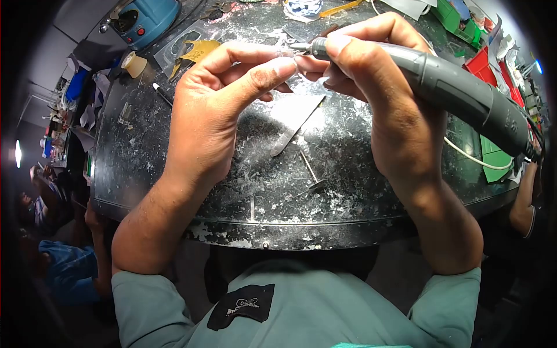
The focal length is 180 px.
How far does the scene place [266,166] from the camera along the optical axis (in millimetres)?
205

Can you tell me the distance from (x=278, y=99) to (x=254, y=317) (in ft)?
0.916

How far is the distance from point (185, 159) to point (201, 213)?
4.74 inches

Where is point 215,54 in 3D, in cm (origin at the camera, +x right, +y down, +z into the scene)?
(-5.2, -8.8, 10.8)

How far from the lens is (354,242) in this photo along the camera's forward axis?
191mm

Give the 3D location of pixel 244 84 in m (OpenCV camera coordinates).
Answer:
(-0.026, -0.058, 0.108)

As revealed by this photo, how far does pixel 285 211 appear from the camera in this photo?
0.201 meters

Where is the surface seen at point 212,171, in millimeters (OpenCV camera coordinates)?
(-53, 1, 125)

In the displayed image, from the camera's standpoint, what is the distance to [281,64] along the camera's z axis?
0.109 metres

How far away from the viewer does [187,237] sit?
0.207 meters

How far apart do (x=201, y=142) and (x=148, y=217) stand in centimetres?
10.1

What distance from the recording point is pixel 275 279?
278mm

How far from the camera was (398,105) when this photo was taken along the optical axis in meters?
0.067

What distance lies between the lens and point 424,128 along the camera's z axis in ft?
0.235

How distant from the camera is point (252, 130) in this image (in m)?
0.211

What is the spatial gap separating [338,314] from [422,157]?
0.231 metres
